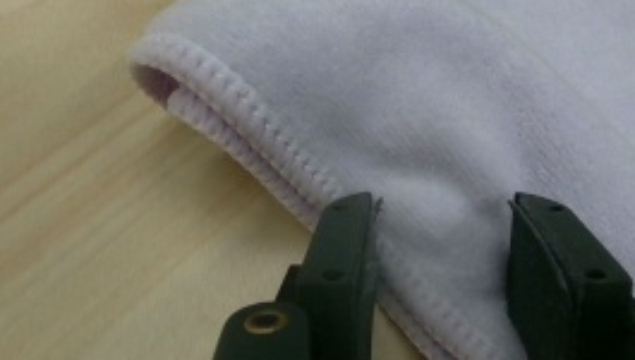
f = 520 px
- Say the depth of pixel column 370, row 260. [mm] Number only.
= 84
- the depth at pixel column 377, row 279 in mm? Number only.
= 91
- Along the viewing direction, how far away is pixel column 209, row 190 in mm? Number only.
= 118
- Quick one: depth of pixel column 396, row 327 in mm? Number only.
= 94
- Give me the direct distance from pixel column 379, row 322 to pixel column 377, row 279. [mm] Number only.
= 9
